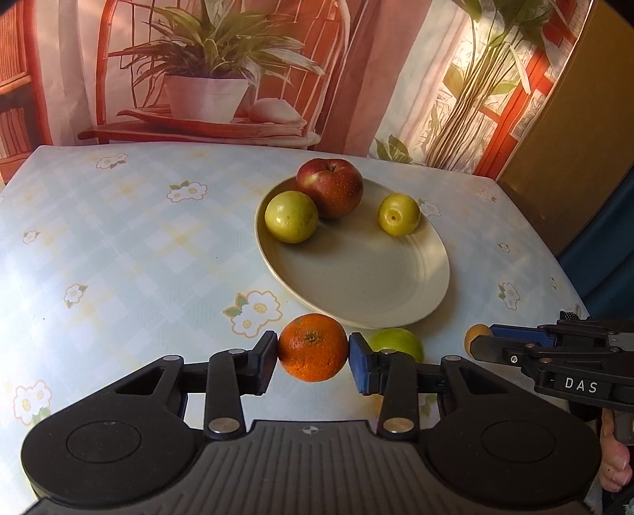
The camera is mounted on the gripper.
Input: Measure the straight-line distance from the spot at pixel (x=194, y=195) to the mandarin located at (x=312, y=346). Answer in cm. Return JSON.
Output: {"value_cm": 23.3}
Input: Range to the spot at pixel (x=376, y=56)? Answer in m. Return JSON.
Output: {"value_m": 0.398}
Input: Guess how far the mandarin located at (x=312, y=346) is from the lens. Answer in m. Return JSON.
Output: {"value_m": 0.140}
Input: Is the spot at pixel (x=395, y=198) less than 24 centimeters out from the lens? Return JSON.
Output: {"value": false}
